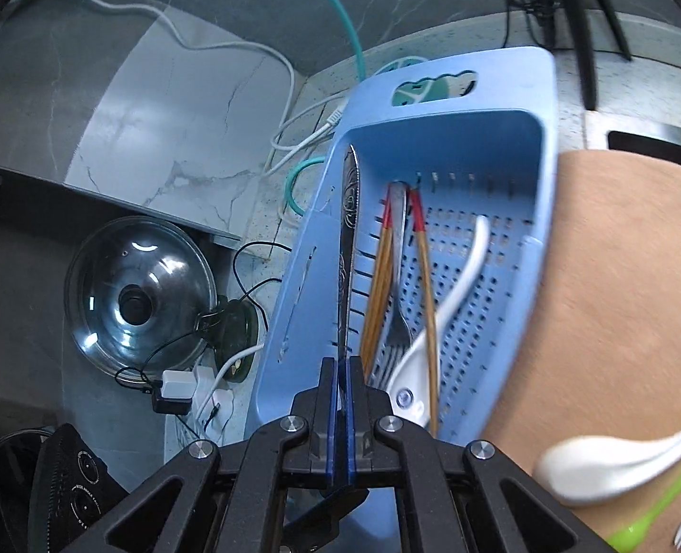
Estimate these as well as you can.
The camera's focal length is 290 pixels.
From the viewpoint of this photo, the spot at pixel x=113, y=359 is 42.8 cm away.
Seen from the camera, the spot at pixel x=518, y=179 lies at a depth of 18.1 cm.
Going straight from the spot at pixel x=253, y=480 to the spot at pixel x=159, y=159 covers 38.5 cm.
The spot at pixel x=253, y=480 appears at a camera distance of 5.4 cm.
As the crow flies, the spot at pixel x=113, y=359 to the spot at pixel x=510, y=391 is 61.7 cm.
Between the spot at pixel x=159, y=159 and the spot at pixel x=510, y=391, the lens is nearest to the spot at pixel x=510, y=391.
The estimated distance from the spot at pixel x=491, y=302 to the spot at pixel x=518, y=179 is 9.5 cm.
The spot at pixel x=491, y=302 has a depth from the camera of 18.7 cm.
